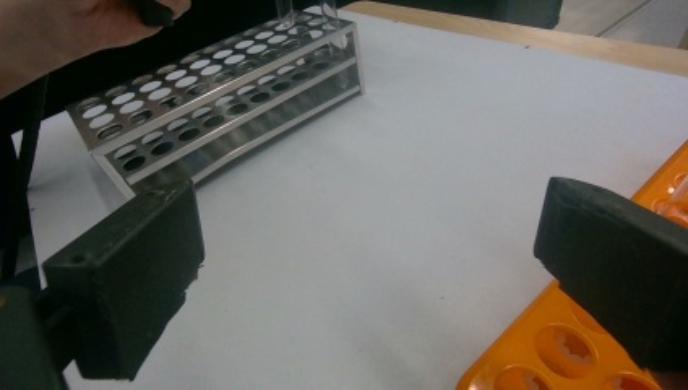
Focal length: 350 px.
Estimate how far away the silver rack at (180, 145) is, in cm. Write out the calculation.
Real size ≈ 24.1 cm
Edges: (96, 159), (358, 46)
Size in the image = √((358 − 96)² + (159 − 46)²) = 285 px
Depth = focal length × real size ÷ size in the image = 350 × 24.1 ÷ 285 = 29.6 cm
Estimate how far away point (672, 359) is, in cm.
6.1
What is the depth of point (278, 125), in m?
0.324
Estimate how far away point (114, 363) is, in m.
0.061
